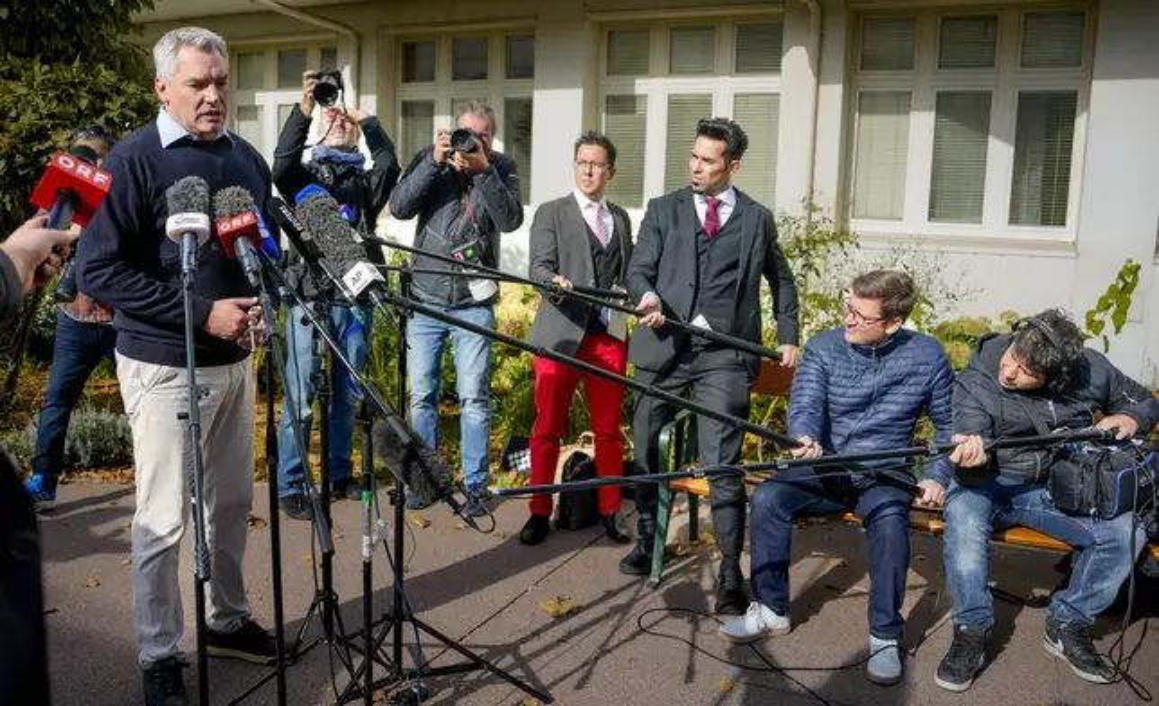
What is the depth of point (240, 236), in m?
2.88
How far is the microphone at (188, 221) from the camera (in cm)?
285.7
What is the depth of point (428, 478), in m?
2.66
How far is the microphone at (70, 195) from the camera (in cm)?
231.2
